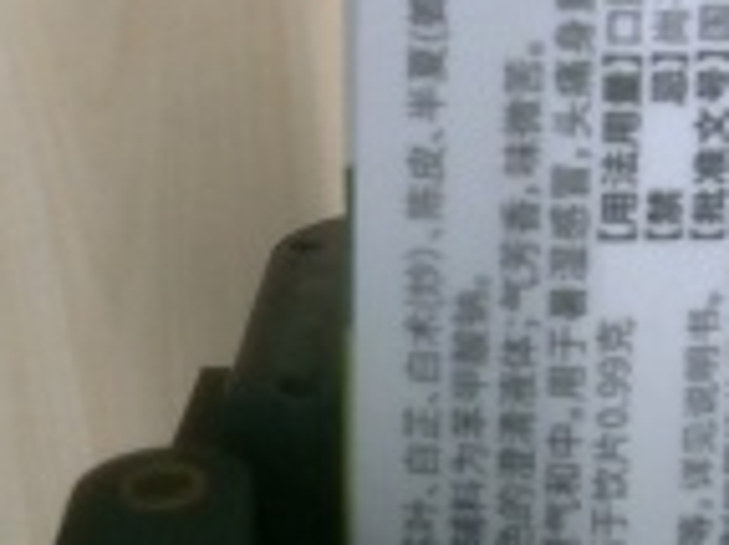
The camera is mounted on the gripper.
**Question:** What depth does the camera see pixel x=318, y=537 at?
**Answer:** 79 mm.

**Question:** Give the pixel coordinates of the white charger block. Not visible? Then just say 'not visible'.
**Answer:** not visible

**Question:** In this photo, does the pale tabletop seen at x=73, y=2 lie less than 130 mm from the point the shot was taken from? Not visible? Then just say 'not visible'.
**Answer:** No

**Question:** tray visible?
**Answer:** No

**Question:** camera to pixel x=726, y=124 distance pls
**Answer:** The camera is 65 mm from pixel x=726, y=124.

